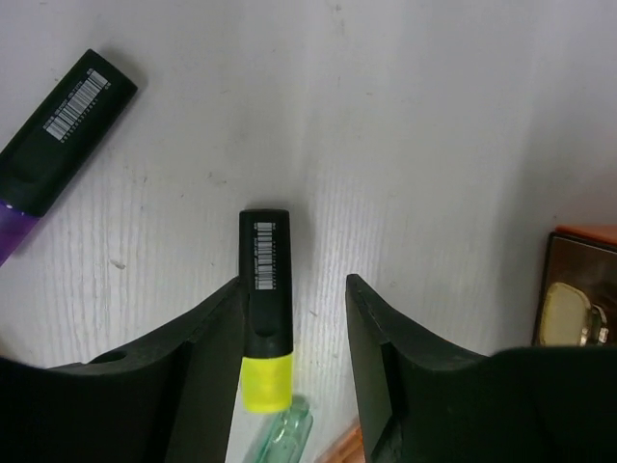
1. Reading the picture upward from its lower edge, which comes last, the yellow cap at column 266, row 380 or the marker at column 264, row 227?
the marker
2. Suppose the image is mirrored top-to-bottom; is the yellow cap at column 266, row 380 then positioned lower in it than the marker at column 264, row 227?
no
